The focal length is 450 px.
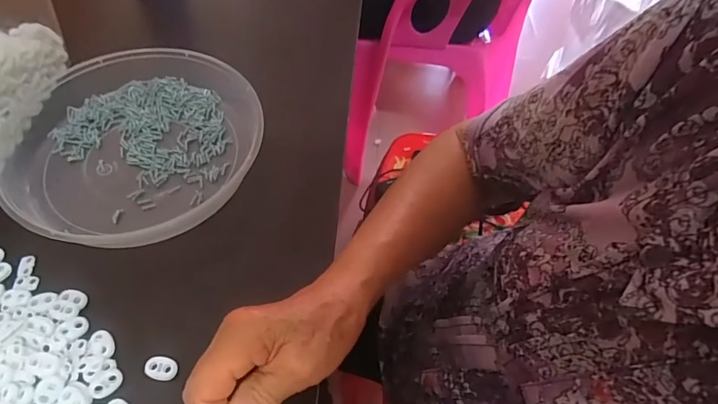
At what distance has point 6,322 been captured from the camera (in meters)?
0.30

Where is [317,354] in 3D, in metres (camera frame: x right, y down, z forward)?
(-0.023, 0.084, 0.239)

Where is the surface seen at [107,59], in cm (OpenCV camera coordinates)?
(-26.4, -14.8, 44.9)

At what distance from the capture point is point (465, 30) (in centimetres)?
113.3

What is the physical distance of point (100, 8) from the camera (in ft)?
2.13

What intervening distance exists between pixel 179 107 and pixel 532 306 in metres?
0.38

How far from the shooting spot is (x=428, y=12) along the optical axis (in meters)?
1.03

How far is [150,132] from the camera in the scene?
16.98 inches

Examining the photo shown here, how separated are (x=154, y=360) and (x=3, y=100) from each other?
11.44 inches

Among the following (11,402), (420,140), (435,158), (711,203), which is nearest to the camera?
(711,203)

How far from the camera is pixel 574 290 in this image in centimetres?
26.3

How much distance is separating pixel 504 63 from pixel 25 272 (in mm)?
1252

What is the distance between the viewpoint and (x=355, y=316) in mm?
263

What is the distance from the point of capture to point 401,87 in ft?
6.22

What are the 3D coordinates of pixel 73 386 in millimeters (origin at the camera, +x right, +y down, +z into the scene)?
(-193, 124, 274)

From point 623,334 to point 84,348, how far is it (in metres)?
0.34

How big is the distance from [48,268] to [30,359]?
85mm

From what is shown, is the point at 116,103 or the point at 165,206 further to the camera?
the point at 116,103

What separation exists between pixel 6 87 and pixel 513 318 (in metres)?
0.47

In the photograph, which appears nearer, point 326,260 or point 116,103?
point 326,260

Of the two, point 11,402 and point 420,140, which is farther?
point 420,140

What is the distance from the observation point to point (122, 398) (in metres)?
0.28

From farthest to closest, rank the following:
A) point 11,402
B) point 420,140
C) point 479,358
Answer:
point 420,140 → point 479,358 → point 11,402
